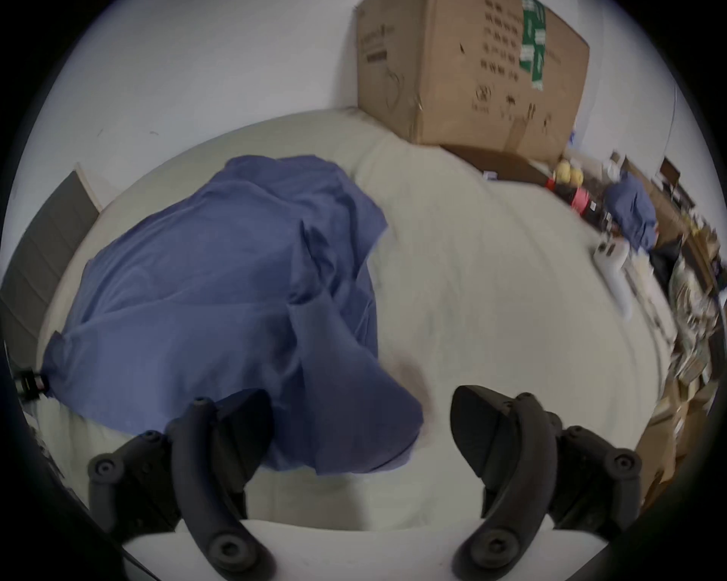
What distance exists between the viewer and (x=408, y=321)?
0.148m

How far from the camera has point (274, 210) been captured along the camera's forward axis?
0.661 ft

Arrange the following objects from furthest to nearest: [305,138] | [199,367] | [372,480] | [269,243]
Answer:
[305,138] > [269,243] > [199,367] > [372,480]

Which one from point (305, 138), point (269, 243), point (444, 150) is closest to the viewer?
point (269, 243)

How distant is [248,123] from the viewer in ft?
1.811

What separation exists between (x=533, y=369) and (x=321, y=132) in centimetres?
53.5

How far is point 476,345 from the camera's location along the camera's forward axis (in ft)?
0.448

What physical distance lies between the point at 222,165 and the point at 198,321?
35.4 cm

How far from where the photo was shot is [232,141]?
418mm

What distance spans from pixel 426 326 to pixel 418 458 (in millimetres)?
88

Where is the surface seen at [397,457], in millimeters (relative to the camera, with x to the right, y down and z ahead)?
(19, 93, 96)

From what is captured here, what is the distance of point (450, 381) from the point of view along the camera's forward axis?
12.4cm

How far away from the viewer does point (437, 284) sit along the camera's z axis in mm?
165

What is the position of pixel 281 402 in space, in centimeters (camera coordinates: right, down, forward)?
(-4.7, 6.4, 10.8)

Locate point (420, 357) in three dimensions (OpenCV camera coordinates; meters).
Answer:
(0.037, 0.043, 0.134)

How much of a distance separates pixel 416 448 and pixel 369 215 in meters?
0.182

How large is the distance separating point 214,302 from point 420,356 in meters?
0.166

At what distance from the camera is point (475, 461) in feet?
0.208

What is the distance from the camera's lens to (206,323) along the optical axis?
141 millimetres

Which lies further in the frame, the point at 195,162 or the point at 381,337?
the point at 195,162

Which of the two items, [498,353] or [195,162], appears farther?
[195,162]

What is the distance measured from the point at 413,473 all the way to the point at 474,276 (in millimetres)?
156
